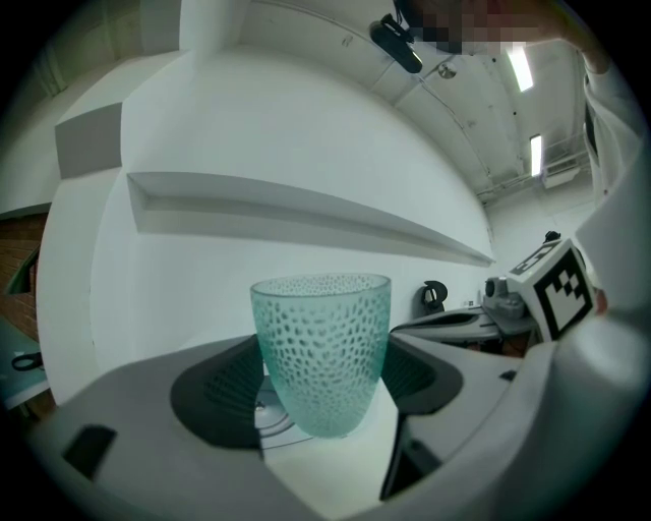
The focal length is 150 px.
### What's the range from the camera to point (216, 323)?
42.2 cm

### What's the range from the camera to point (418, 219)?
79.9 cm

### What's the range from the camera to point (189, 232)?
42.8 cm

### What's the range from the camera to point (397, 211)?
70.3 cm

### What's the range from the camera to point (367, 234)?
80.0 cm

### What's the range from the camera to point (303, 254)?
61.2 cm

